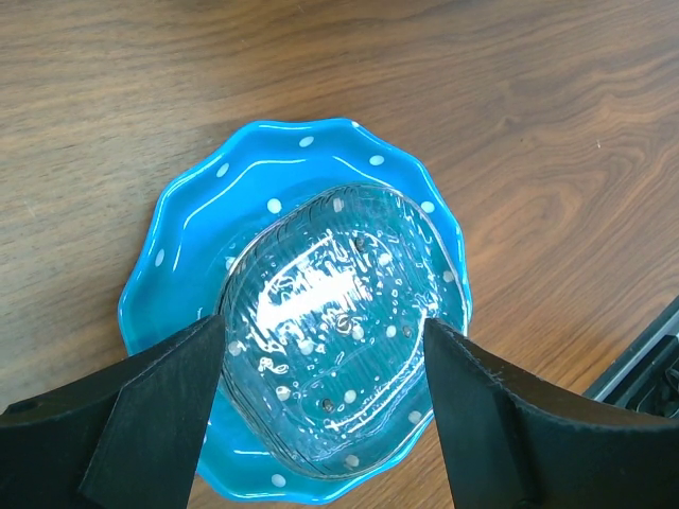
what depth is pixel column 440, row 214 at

Approximately 248mm.

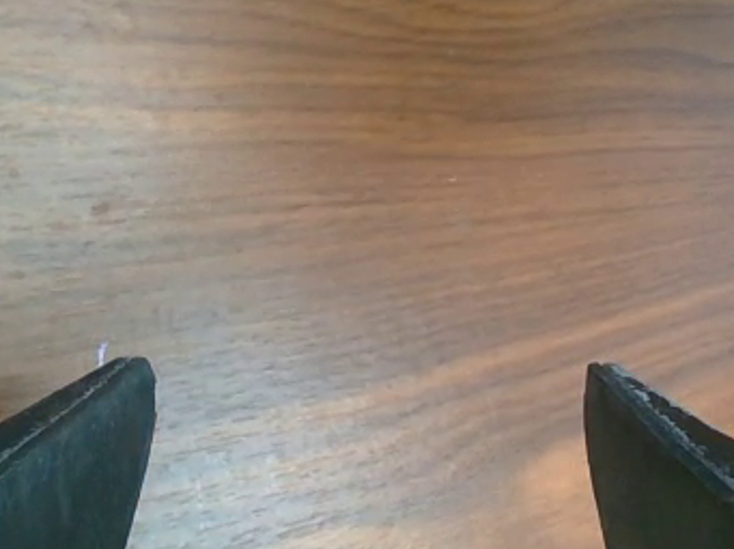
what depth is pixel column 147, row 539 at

Approximately 220mm.

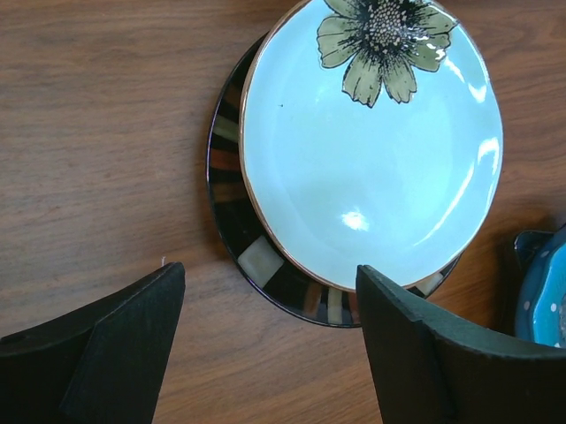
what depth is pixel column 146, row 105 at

Approximately 225mm.

